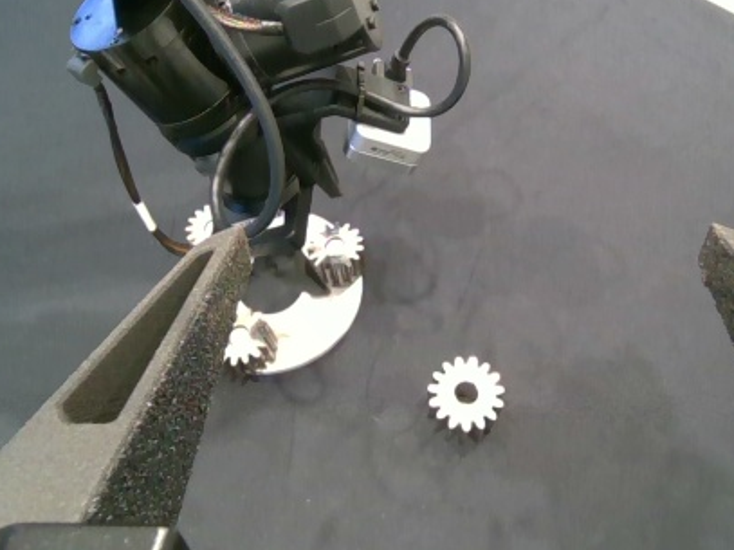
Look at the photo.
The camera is 40 cm above the work surface.
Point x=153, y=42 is 22 cm above the work surface.
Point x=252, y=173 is 15 cm above the work surface.
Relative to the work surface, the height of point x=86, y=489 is 33 cm.
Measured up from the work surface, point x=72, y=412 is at 32 cm.
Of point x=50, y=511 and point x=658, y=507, point x=50, y=511 is higher.
